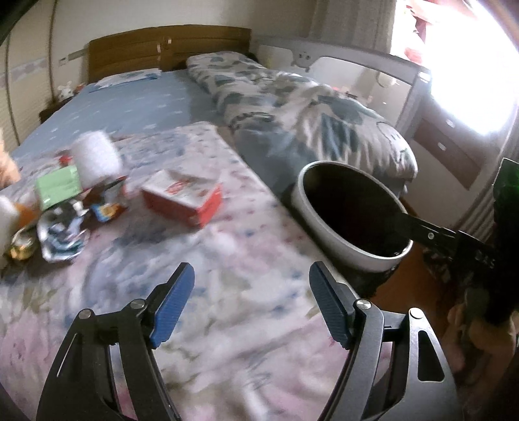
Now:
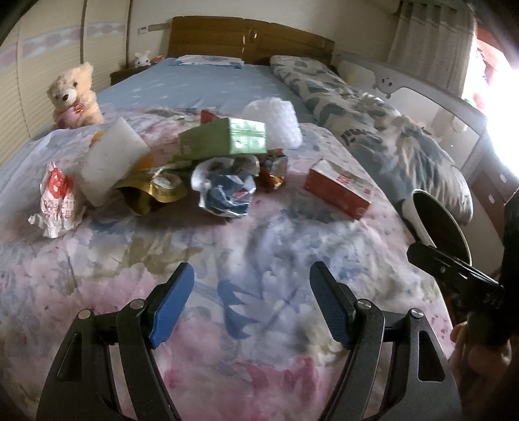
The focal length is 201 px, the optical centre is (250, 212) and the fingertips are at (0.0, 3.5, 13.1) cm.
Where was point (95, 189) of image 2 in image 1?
out of view
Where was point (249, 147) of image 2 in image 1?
[58, 196]
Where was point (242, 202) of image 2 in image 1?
[72, 244]
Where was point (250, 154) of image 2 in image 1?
[67, 200]
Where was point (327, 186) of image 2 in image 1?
[156, 201]
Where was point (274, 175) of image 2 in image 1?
[110, 204]
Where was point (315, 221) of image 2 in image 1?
[145, 244]
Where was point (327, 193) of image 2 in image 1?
[161, 208]
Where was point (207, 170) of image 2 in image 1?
[49, 222]
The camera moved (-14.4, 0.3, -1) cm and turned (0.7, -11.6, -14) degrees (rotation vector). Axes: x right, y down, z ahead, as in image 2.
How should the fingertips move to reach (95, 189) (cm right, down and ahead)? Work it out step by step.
Match in image 1: out of view, so can't triangulate
Depth ≈ 14.7 cm
Right of the camera ≈ -14.5 cm
Down from the camera ≈ -2.2 cm
From the fingertips = (right, down, depth) - fingertips = (-14.5, -2.2, 14.7) - (0.0, 3.5, 13.1) = (-14.5, -5.7, 1.6) cm
Between the fingers? no
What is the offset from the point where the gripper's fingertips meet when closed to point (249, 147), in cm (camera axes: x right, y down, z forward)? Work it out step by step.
Match in image 1: (58, 196)
Lens distortion: too large to triangulate
Depth ≈ 16.7 cm
Right of the camera ≈ -0.1 cm
Down from the camera ≈ -5.7 cm
From the fingertips = (right, down, depth) - fingertips = (-0.1, -5.7, 16.7) - (0.0, 3.5, 13.1) = (-0.1, -9.2, 3.6) cm
Between the fingers? no
